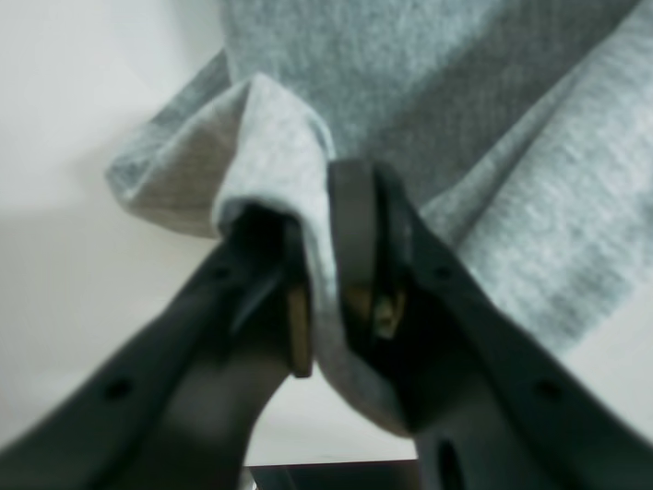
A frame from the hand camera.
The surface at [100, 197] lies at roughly seven inches from the camera.
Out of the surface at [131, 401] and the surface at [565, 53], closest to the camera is the surface at [131, 401].
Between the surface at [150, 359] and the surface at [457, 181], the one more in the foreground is the surface at [150, 359].
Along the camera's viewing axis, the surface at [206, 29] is six inches out.
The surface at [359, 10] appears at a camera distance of five inches.
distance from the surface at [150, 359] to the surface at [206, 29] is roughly four inches
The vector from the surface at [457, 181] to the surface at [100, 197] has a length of five inches.
